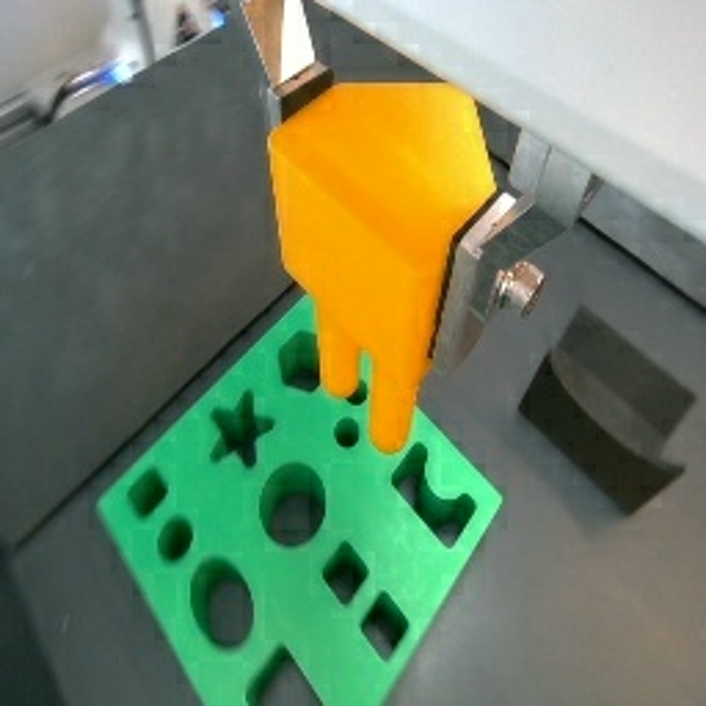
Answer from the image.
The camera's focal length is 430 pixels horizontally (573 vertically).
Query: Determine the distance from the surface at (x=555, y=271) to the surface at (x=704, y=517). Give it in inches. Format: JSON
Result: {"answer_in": 9.2}
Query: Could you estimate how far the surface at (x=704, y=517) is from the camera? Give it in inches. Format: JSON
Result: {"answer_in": 15.2}
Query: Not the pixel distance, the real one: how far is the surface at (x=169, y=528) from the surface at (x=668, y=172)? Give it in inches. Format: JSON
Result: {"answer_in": 14.0}
